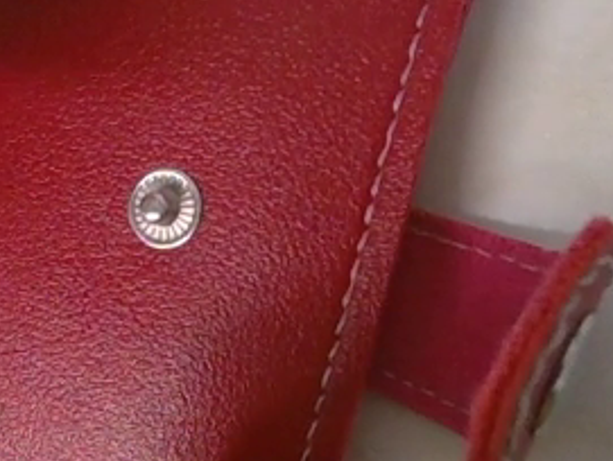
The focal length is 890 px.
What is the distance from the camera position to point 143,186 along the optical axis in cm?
9.7

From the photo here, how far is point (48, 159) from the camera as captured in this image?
10.1 cm

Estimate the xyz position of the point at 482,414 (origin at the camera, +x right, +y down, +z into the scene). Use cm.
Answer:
(1.6, 1.7, 8.5)

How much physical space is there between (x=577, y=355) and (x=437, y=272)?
0.016 m

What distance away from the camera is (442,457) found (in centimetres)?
10.1

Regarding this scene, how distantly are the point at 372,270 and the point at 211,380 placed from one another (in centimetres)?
2.1

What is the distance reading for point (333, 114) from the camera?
9.2 centimetres

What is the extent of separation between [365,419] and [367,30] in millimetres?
44

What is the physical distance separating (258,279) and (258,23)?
0.089ft

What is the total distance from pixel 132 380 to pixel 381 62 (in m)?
0.043

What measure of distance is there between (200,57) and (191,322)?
0.029 meters

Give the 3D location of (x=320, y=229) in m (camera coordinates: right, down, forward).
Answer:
(0.001, 0.000, 0.092)

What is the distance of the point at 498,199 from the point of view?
0.328ft

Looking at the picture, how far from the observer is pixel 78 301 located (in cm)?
9.9

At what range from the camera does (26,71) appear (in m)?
0.102

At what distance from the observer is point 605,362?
0.311ft

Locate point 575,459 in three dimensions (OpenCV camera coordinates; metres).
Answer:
(0.027, 0.023, 0.095)

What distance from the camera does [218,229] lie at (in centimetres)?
9.5
